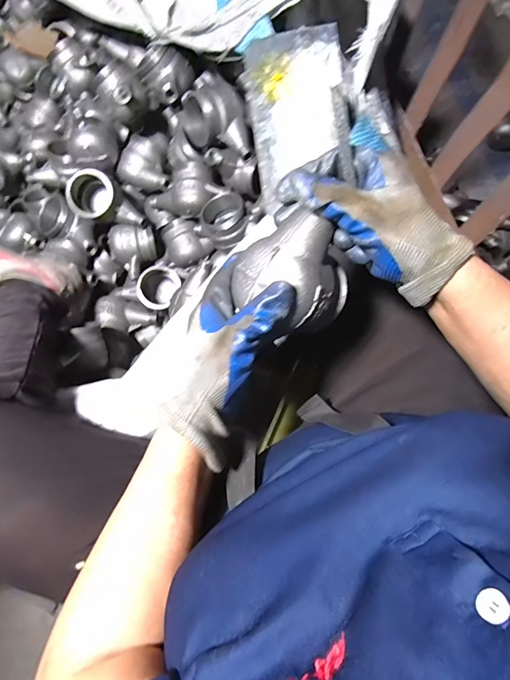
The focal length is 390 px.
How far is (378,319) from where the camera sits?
482 mm

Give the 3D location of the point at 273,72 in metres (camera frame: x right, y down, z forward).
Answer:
(0.024, -0.350, 0.506)

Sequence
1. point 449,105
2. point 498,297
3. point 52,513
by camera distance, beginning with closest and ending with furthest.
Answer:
point 498,297
point 52,513
point 449,105

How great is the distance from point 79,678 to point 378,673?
0.194 m

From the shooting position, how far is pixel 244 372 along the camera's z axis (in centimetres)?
29.1

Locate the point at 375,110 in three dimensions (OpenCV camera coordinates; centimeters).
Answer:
(16.0, -30.5, 51.5)

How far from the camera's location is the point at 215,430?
0.296 m

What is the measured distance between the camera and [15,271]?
56.1 cm

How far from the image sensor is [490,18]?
1.073 metres

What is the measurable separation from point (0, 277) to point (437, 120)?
111.4 centimetres

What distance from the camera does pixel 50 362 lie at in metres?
0.529

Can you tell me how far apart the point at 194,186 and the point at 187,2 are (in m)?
0.262

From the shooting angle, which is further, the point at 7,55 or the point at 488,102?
the point at 7,55

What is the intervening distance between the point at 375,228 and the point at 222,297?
13.1 cm

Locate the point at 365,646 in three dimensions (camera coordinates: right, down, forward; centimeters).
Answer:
(4.1, 11.2, 14.2)

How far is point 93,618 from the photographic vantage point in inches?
9.91

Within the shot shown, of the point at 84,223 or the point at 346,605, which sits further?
the point at 84,223

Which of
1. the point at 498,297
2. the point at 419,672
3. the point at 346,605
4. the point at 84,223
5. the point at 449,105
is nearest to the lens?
the point at 419,672

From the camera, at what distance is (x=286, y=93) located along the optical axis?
49.9cm

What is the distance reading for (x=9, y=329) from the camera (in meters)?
0.461

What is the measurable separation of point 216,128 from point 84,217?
280 mm

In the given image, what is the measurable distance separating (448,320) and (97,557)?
320 mm

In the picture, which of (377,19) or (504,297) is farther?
(377,19)
